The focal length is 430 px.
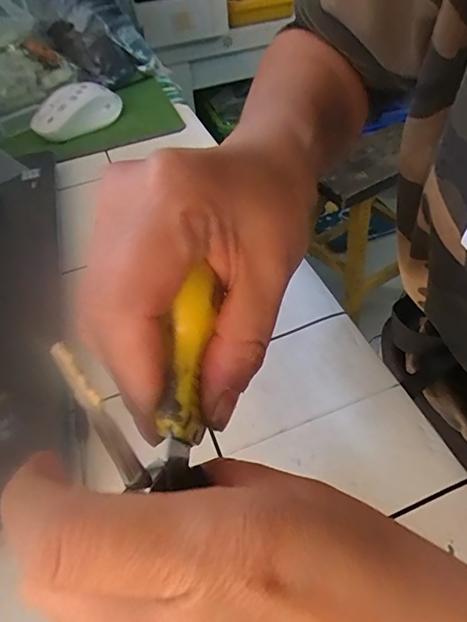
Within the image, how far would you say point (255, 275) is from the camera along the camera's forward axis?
0.441 feet

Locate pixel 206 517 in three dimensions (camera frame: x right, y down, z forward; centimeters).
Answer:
(-0.5, 4.2, 8.9)

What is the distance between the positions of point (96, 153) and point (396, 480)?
0.39 metres

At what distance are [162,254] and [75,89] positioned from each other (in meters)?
0.43

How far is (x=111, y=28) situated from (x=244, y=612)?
0.58 m

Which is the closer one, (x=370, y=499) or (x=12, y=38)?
(x=370, y=499)

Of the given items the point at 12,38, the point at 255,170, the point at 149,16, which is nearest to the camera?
the point at 255,170

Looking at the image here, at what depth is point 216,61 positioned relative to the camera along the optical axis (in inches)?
42.91

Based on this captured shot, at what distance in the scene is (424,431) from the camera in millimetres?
218

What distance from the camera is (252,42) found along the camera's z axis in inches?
43.25

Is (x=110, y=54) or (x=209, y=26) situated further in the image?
(x=209, y=26)

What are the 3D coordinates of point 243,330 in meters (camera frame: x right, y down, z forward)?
(0.003, 0.006, 0.130)

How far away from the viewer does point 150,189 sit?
11.2cm

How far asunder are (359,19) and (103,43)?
0.37 meters

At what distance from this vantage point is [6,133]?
19.12 inches

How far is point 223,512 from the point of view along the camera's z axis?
3.54 inches

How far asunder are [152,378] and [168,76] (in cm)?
55.7

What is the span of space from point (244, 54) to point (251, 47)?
23mm

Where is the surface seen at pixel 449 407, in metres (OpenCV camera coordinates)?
(0.143, 0.064, 0.288)

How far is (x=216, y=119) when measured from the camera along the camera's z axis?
1.25 m

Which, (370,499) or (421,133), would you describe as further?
(421,133)

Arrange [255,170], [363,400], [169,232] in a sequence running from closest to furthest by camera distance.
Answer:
[169,232], [255,170], [363,400]

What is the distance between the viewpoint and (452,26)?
7.66 inches
